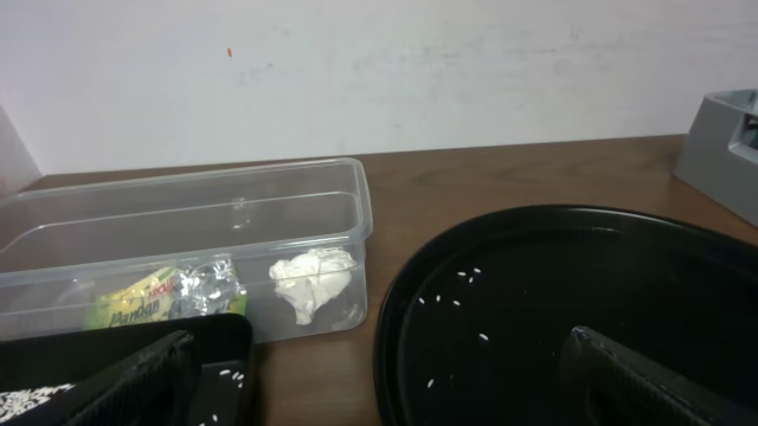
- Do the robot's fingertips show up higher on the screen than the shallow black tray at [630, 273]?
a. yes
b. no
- b
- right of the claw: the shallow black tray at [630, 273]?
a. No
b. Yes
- b
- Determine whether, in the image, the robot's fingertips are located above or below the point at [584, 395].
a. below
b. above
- b
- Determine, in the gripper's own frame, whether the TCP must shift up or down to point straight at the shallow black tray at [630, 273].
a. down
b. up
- a
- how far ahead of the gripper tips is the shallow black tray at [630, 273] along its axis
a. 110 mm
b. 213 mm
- b
